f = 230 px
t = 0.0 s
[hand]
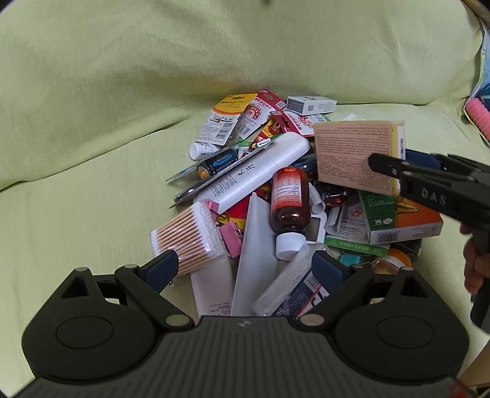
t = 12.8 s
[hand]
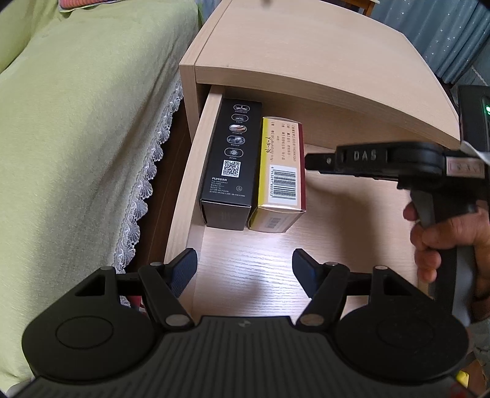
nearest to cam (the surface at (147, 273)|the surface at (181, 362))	The surface at (181, 362)
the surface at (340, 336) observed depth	5 cm
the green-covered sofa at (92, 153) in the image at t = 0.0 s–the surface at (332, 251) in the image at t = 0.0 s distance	42 cm
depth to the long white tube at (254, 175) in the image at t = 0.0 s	26 cm
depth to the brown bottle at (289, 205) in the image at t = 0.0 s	22 cm
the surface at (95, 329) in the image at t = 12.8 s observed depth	5 cm
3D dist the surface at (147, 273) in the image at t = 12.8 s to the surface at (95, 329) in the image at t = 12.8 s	4 cm
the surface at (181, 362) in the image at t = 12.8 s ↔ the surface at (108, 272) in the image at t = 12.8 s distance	6 cm
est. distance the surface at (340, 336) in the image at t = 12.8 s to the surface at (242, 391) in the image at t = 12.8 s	3 cm
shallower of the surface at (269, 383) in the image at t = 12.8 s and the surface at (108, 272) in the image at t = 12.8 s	The surface at (269, 383) in the image at t = 12.8 s
